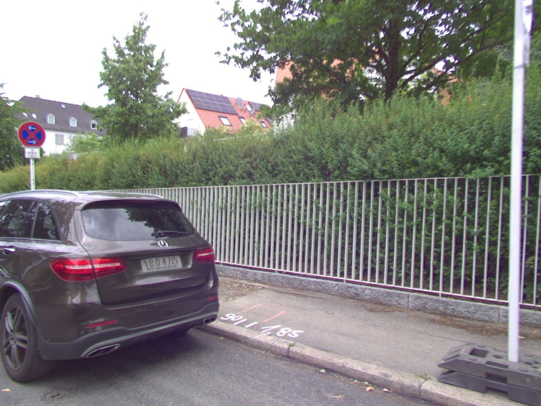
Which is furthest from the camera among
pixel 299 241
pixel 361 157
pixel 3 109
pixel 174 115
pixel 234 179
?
pixel 3 109

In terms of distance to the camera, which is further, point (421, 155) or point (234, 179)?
point (234, 179)

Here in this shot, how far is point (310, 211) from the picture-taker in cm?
635

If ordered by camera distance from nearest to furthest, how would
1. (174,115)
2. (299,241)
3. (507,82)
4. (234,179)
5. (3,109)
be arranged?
(507,82), (299,241), (234,179), (174,115), (3,109)

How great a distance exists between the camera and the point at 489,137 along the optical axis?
15.5 feet

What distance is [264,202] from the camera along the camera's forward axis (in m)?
6.92

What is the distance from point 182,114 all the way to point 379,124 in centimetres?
1343

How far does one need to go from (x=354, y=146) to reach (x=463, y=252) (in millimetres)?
1969

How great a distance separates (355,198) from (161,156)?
4945mm

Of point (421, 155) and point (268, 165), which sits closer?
point (421, 155)

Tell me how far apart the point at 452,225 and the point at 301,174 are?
2387 millimetres

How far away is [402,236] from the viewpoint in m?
5.58

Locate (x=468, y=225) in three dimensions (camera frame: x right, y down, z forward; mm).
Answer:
(2407, 265, 5026)

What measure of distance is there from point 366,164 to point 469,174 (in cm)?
126

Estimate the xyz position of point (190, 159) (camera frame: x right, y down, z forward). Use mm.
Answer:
(-1672, -893, 8333)

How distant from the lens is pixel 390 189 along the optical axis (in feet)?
18.9

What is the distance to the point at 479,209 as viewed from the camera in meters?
5.17

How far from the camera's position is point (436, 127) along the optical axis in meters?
5.39

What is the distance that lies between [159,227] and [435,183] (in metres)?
3.53

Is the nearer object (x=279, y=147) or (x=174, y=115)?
(x=279, y=147)

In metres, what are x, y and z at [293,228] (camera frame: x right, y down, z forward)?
(0.38, 0.43, 6.92)

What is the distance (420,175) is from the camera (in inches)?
212

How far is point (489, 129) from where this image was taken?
4841 millimetres
